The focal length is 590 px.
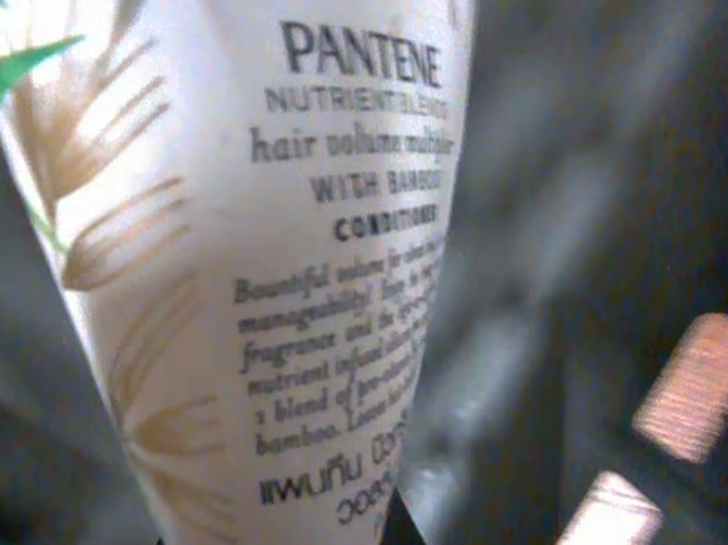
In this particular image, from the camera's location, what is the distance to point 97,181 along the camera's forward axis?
63 millimetres

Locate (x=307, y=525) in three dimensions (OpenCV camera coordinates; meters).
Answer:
(-0.007, 0.030, 0.070)

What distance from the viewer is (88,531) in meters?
0.121

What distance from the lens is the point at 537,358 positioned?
135 millimetres

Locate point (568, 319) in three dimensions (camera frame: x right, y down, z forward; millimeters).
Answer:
(43, 10, 133)

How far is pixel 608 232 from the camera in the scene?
0.425 feet

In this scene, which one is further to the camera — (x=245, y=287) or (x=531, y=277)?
(x=531, y=277)

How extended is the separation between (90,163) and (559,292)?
0.333 feet

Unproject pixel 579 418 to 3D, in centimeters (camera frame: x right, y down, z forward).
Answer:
(4.4, 3.0, 12.8)

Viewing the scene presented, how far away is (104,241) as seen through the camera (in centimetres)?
6.5

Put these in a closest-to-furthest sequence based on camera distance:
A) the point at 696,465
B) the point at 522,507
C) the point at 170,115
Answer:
the point at 170,115
the point at 696,465
the point at 522,507

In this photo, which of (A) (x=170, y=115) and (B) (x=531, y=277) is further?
(B) (x=531, y=277)

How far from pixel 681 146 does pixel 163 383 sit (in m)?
0.108

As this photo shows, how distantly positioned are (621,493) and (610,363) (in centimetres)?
2.5

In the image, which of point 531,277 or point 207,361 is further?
point 531,277

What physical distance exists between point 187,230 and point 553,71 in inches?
3.22

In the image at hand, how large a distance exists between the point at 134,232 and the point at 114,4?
0.079 ft

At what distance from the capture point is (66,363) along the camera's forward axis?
0.355 feet

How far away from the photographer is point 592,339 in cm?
12.8

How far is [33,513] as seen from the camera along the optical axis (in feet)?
0.382

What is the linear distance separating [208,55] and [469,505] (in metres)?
0.118

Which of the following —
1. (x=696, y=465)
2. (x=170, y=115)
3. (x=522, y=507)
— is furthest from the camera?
(x=522, y=507)

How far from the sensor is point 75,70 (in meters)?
0.059
